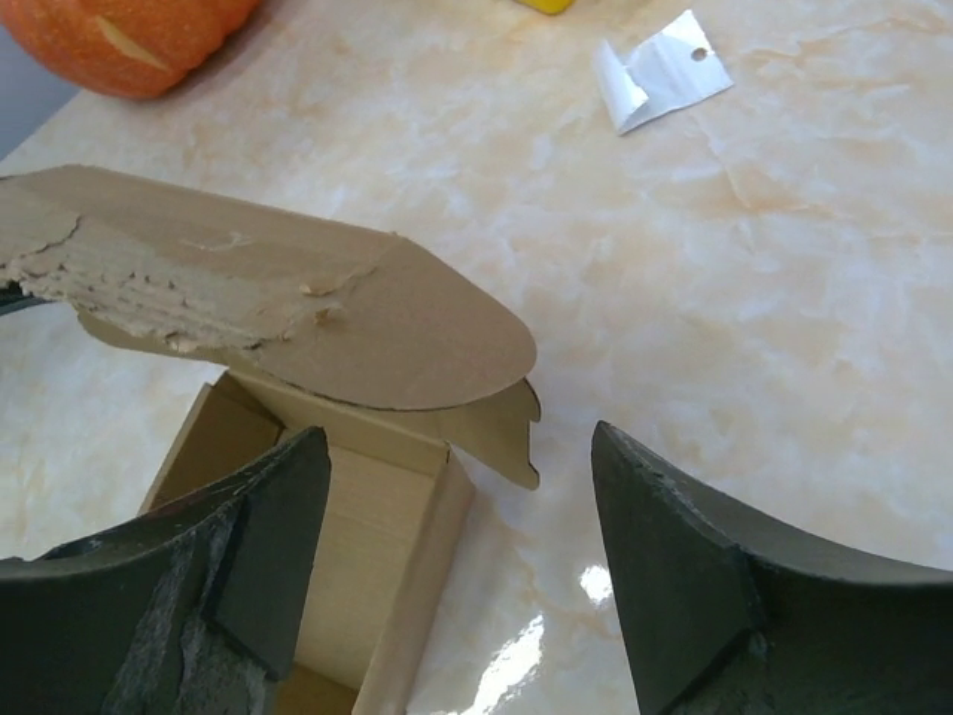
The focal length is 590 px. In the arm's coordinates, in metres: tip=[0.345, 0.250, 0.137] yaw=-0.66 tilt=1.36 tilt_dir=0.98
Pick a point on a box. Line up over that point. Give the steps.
Box: pixel (343, 331)
Going straight down, the gripper lands at: (552, 532)
Error right in the image ≈ -0.014 m
Error up in the image ≈ 0.013 m
Image right, in the arm's axes = (cos(yaw), sin(yaw)) = (cos(-0.66), sin(-0.66)) = (0.790, -0.613)
Image up, in the arm's axes = (-sin(yaw), cos(yaw)) = (0.613, 0.790)
Move = error right × image right + error up × image up = -0.014 × (0.790, -0.613) + 0.013 × (0.613, 0.790) = (-0.003, 0.019) m
New position = tip + move = (0.345, 0.250) + (-0.003, 0.019) = (0.342, 0.269) m
Distance to move = √((-0.003)² + 0.019²) = 0.019 m
Lined up to begin with (within 0.02 m)? 0.019 < 0.02, so yes
